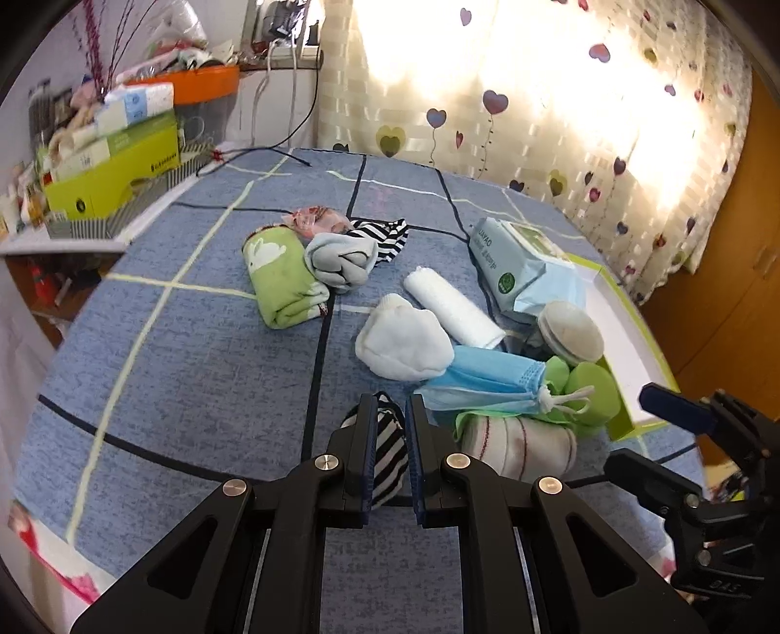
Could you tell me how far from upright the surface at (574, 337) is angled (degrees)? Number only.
88
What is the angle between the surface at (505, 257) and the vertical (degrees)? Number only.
16
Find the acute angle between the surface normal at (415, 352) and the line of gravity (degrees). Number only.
43
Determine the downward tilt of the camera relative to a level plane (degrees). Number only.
45
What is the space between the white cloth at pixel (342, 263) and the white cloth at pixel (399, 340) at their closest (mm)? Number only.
20
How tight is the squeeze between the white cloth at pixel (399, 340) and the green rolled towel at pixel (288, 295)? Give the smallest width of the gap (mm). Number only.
42
